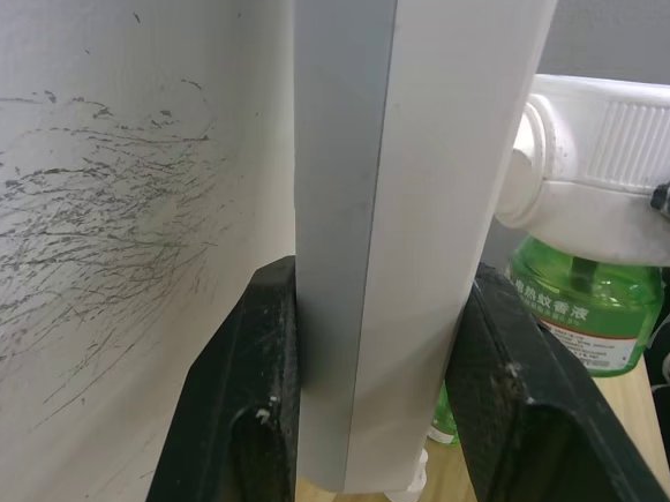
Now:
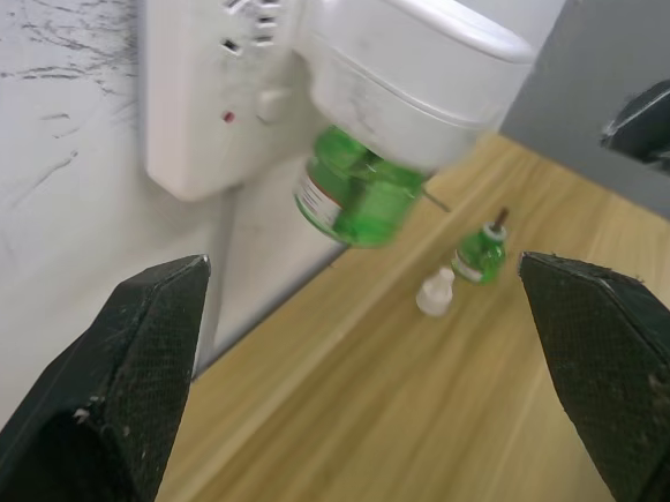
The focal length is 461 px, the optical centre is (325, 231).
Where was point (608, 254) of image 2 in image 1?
hidden
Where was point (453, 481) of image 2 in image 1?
out of view
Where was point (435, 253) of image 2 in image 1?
hidden
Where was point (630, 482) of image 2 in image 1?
on the gripper
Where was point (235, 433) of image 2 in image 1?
out of view
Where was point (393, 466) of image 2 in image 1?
out of view
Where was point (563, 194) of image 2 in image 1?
hidden
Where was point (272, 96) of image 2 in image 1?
hidden
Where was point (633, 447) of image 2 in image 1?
on the gripper
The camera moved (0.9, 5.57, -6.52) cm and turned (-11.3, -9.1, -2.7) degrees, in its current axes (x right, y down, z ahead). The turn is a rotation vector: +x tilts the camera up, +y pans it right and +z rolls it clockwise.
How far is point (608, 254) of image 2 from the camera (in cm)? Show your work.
Match in image 1: hidden, so can't triangulate
Depth: about 50.1 cm
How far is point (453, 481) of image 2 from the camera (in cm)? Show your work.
Match in image 1: out of view, so can't triangulate
Depth: about 29.0 cm
